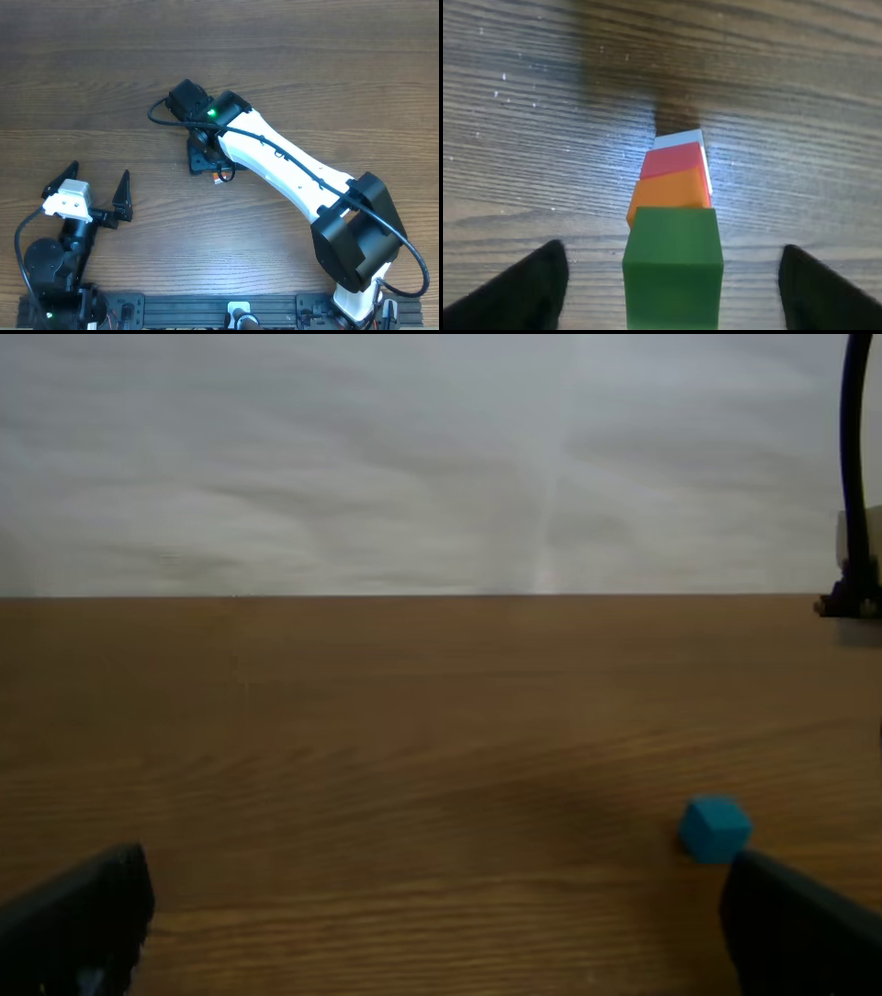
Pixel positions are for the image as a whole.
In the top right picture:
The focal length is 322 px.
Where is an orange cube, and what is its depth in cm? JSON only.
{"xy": [668, 194], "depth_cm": 11.3}
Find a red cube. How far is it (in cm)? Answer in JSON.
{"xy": [674, 162], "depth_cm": 13.3}
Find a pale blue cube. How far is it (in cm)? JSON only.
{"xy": [679, 137], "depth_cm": 16.8}
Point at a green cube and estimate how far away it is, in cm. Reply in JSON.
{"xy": [674, 266], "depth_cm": 8.2}
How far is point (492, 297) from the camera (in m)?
0.07
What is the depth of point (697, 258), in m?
0.08
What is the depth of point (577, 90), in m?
0.17
